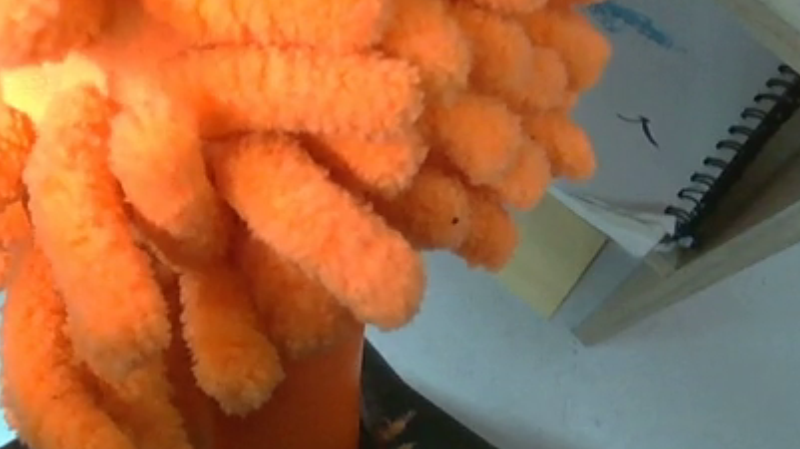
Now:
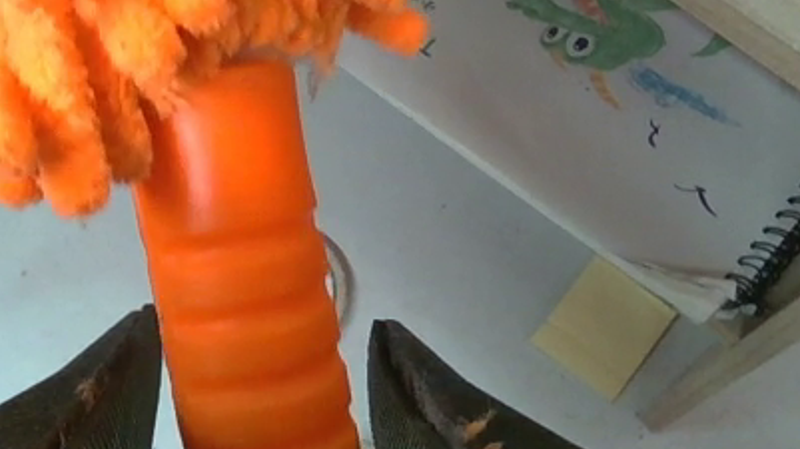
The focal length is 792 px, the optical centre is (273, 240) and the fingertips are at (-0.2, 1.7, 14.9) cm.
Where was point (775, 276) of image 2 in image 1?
[711, 206]
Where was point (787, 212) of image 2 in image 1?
[727, 142]
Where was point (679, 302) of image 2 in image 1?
[618, 236]
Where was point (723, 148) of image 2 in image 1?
[667, 75]
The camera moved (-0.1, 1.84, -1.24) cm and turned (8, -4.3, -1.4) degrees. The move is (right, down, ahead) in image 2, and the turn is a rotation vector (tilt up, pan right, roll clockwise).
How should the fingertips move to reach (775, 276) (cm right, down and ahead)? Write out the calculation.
In image 1: (711, 206)
Lens distortion: small
Corrected for the turn = (711, 206) rotated by (-8, 4.3, 1.4) degrees = (794, 330)
Parallax in y = 330 - 276 = 54 px
Pixels from centre = 330 - 240 = 90 px
Depth = (focal length · move down - pixels from centre · move ahead) / parallax = (792 · 1.84 - 90 · (-1.24)) / 54 = (1457.28 - (-111.6)) / 54 = 1568.88 / 54 = 29.1 cm
Right of the camera ≈ 18.6 cm
Down from the camera ≈ 1.3 cm
From the fingertips = (right, down, depth) - fingertips = (18.6, 1.3, 29.1) - (-0.2, 1.7, 14.9) = (18.8, -0.4, 14.2) cm
Between the fingers? no
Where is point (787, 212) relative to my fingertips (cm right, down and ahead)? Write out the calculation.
In image 1: (727, 142)
Lens distortion: small
Corrected for the turn = (727, 142) rotated by (-8, 4.3, 1.4) degrees = (807, 263)
Parallax in y = 263 - 212 = 51 px
Pixels from centre = 263 - 240 = 23 px
Depth = (focal length · move down - pixels from centre · move ahead) / parallax = (792 · 1.84 - 23 · (-1.24)) / 51 = (1457.28 - (-28.52)) / 51 = 1485.8 / 51 = 29.1 cm
Right of the camera ≈ 19.0 cm
Down from the camera ≈ -1.0 cm
From the fingertips = (right, down, depth) - fingertips = (19.0, -1.0, 29.1) - (-0.2, 1.7, 14.9) = (19.2, -2.7, 14.2) cm
Between the fingers? no
